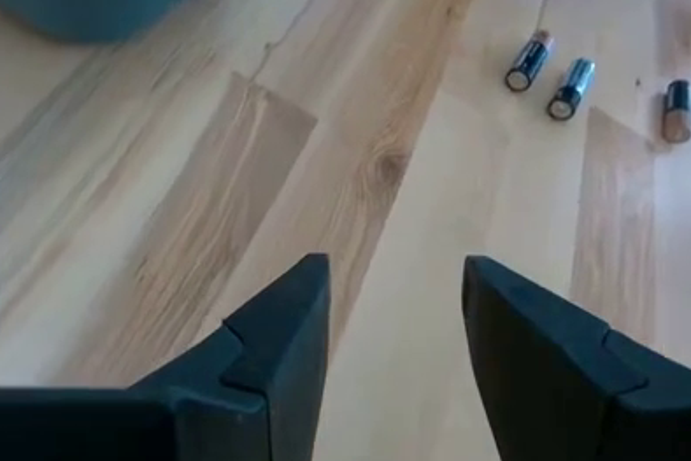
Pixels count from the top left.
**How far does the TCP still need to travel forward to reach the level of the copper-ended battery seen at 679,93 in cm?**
25.4 centimeters

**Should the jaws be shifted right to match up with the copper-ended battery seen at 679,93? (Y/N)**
Y

